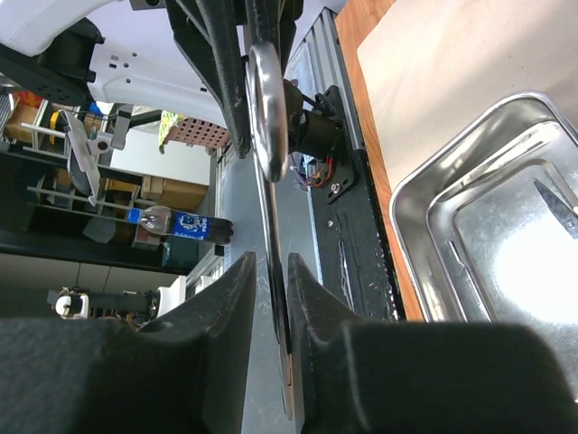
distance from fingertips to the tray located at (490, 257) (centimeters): 23.4
